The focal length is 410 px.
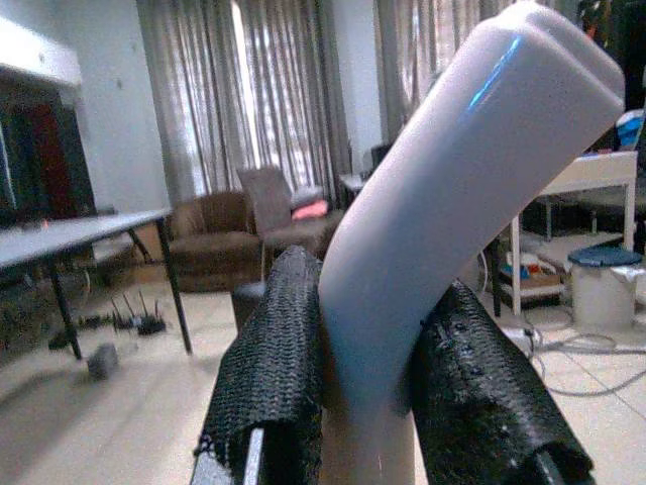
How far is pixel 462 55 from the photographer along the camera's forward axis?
0.222ft

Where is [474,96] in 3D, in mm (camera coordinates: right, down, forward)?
(23, -22, 63)

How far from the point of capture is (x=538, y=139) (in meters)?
0.06

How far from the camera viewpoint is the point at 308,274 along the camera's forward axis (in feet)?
0.26

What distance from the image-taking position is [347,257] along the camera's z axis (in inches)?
2.81

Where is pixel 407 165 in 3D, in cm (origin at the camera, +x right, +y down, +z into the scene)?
(1.4, -1.2, 6.7)

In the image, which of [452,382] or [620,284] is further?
[620,284]

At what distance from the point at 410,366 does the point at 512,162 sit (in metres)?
0.04

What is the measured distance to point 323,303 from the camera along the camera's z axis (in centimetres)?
7.4

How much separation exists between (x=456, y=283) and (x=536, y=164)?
0.03 metres

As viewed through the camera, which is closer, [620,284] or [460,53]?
[460,53]

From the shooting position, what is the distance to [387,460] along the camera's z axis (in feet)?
0.27

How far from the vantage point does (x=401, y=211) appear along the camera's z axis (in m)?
0.07

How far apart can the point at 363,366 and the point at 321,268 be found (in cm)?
2.2

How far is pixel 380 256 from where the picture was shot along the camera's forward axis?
0.07 m

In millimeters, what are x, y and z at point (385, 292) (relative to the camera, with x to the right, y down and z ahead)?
(10, 9, 67)

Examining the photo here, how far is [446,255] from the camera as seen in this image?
2.61 inches

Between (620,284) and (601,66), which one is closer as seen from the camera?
(601,66)

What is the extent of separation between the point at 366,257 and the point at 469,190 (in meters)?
0.02

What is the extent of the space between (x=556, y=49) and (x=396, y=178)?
0.03 m

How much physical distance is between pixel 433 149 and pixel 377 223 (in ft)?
0.05
